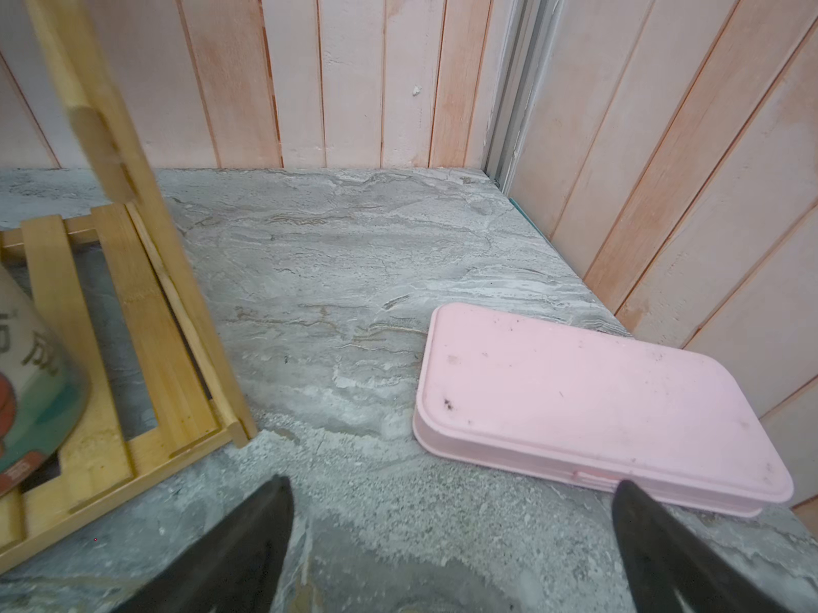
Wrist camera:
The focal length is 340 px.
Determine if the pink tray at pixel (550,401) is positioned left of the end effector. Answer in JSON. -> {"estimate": false}
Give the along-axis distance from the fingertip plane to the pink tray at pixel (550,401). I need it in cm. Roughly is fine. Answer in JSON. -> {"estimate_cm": 9}
